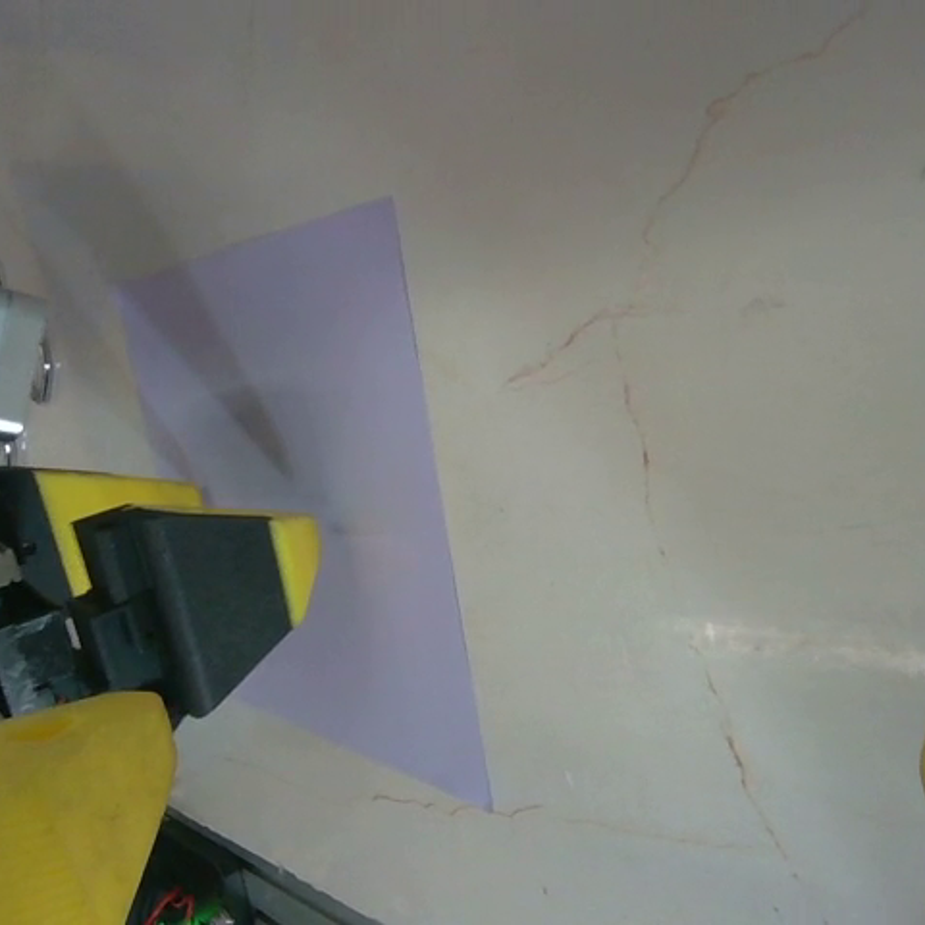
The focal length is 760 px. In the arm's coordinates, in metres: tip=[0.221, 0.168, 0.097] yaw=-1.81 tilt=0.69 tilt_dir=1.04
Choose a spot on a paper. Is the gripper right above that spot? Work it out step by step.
Paper: at (274, 351)
Spot straight below the gripper: (804, 535)
Offset right in the image ≈ -0.191 m
Offset up in the image ≈ 0.021 m
Image right, in the arm's axes = (cos(yaw), sin(yaw)) = (cos(-1.81), sin(-1.81)) = (-0.237, -0.972)
Image up, in the arm's axes = (-sin(yaw), cos(yaw)) = (0.972, -0.237)
Move = offset right × image right + offset up × image up = -0.191 × (-0.237, -0.972) + 0.021 × (0.972, -0.237) = (0.066, 0.181) m
Goal = tip + move = (0.221, 0.168) + (0.066, 0.181) = (0.287, 0.349) m
Length of the move = √(0.066² + 0.181²) = 0.193 m
Lined up (within 0.02 m)? 0.193 ≥ 0.02, so no
